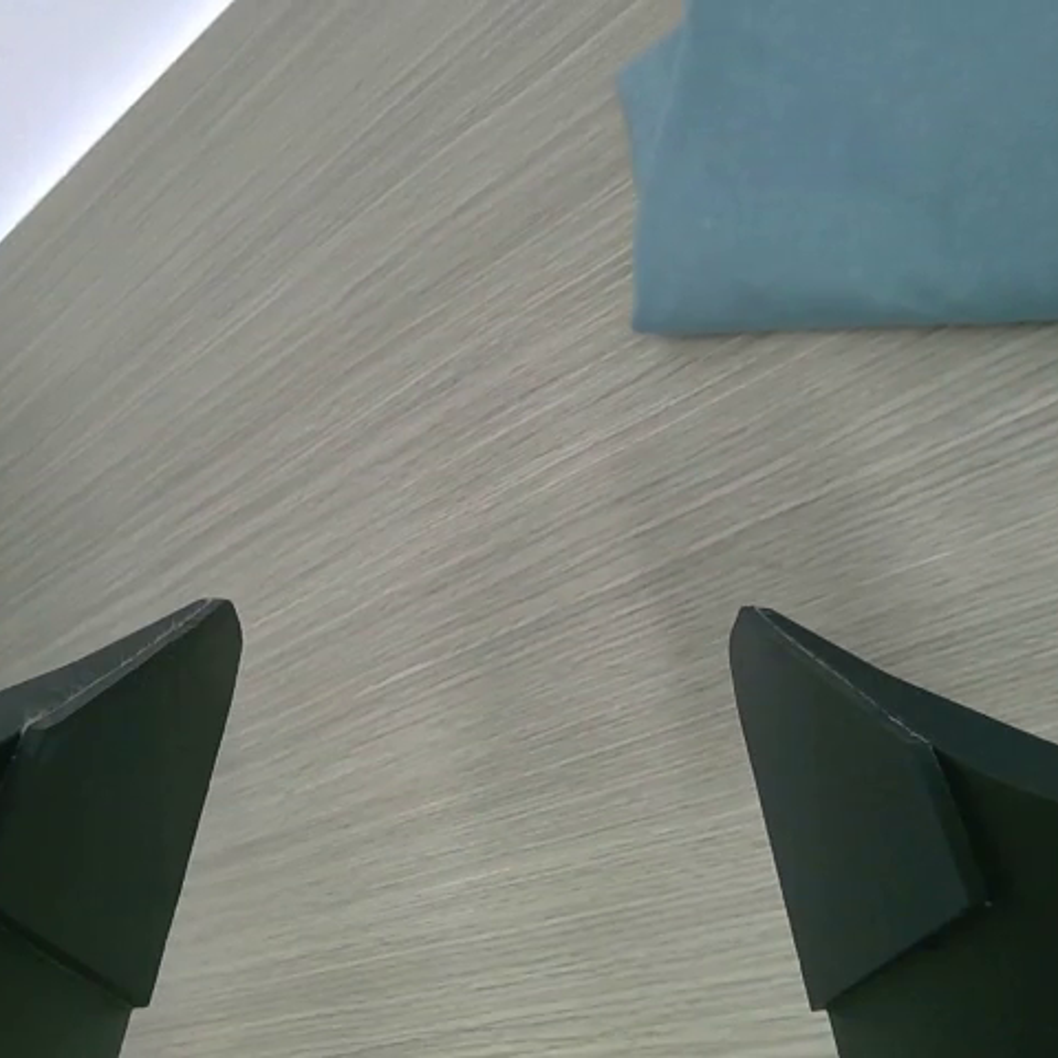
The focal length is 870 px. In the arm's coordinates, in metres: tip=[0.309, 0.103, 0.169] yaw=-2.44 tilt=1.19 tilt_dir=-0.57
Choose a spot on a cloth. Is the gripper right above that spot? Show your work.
Cloth: at (860, 164)
Going straight down, the gripper lands at: (775, 674)
Gap right in the picture: about 0.045 m
Gap up in the picture: about 0.145 m
Picture right, in the arm's axes = (cos(yaw), sin(yaw)) = (cos(-2.44), sin(-2.44)) = (-0.764, -0.645)
Picture up, in the arm's axes = (-sin(yaw), cos(yaw)) = (0.645, -0.764)
Move = gap right * picture right + gap up * picture up = 0.045 * (-0.764, -0.645) + 0.145 * (0.645, -0.764) = (0.059, -0.140) m
Target = tip + move = (0.309, 0.103) + (0.059, -0.140) = (0.368, -0.037) m
Length of the move = sqrt(0.059^2 + (-0.140)^2) = 0.152 m
Lined up (within 0.02 m)? 0.152 >= 0.02, so no
